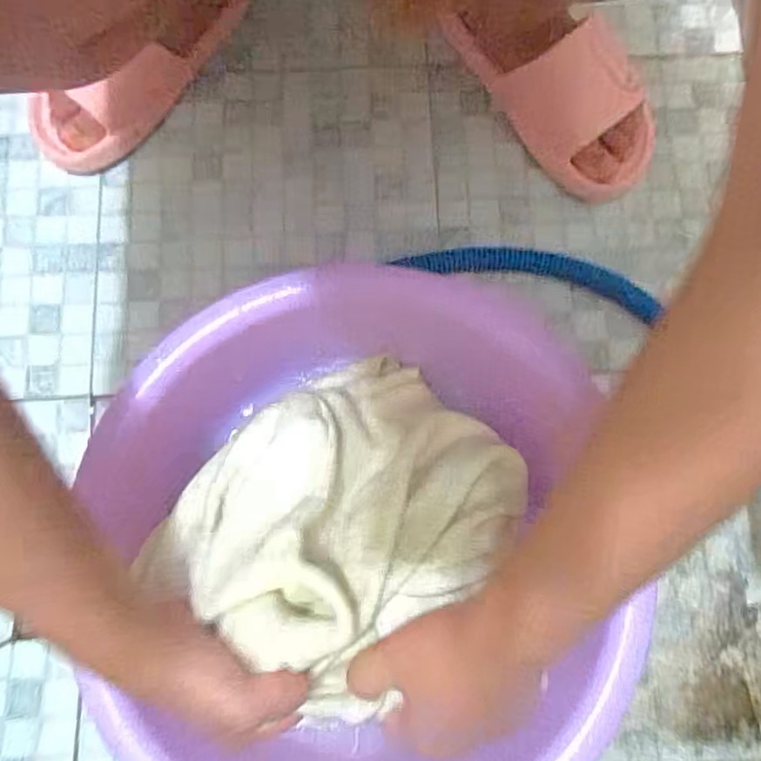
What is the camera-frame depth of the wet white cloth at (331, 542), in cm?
38.0
